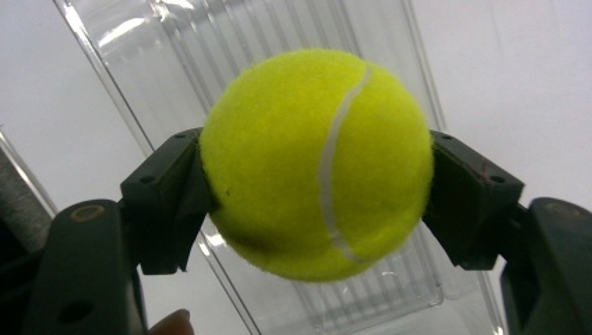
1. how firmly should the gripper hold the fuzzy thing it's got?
a firm but moderate squeeze from both sides should hold it, since it's a bit springy and its fuzzy surface gives decent grip.
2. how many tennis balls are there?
just one
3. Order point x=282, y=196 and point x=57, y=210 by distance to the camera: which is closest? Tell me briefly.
Point x=282, y=196, by the look of it.
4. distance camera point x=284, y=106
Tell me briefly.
78 millimetres or so.
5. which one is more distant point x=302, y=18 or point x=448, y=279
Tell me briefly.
Point x=448, y=279 is the more distant one.
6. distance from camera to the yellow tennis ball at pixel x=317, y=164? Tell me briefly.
I'd estimate 77 millimetres.
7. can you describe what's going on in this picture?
a black gripper is holding a yellow-green tennis ball between its two fingers. behind the ball there's a clear plastic tray with a ridged bottom, resting on a pale surface. a dark area shows at the left edge, and what looks like a fingertip pokes in at the bottom.
